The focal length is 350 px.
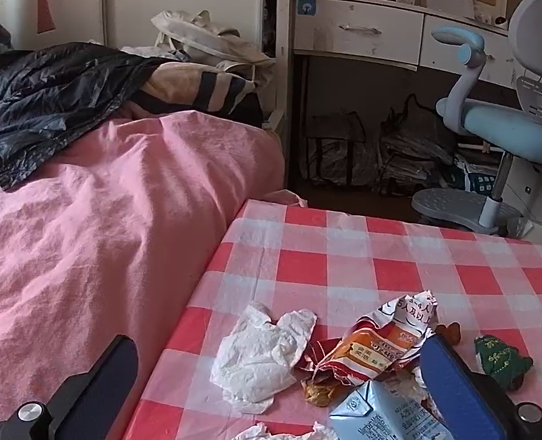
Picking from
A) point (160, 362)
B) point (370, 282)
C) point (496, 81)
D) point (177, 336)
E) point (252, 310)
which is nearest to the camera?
point (160, 362)

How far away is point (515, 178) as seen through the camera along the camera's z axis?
1.04m

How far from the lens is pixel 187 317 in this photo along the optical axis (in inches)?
12.62

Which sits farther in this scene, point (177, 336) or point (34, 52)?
point (34, 52)

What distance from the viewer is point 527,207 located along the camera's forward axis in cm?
96.1

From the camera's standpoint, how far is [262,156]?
60.4 centimetres

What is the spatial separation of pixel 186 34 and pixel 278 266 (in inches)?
29.76

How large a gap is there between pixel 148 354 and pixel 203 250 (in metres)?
0.15

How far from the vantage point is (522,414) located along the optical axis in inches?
2.32

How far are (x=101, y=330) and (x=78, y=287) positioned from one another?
0.05 meters

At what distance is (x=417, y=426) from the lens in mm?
191

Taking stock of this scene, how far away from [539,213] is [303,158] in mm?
922

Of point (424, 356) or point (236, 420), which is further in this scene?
point (236, 420)

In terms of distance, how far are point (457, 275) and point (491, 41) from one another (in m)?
0.96

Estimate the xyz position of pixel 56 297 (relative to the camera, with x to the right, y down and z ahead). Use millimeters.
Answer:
(-187, 65, 261)

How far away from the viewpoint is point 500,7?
1.17 meters

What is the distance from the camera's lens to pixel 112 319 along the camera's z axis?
275 millimetres

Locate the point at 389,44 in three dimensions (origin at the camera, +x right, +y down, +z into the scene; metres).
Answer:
(0.366, -0.555, 0.965)

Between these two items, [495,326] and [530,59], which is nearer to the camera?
[495,326]

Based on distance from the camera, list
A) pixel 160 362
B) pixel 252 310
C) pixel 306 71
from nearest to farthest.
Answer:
1. pixel 160 362
2. pixel 252 310
3. pixel 306 71

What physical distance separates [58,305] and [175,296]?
0.12m

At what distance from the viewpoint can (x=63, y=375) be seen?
8.50 inches

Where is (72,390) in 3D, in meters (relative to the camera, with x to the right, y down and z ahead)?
(-0.052, 0.044, 0.074)
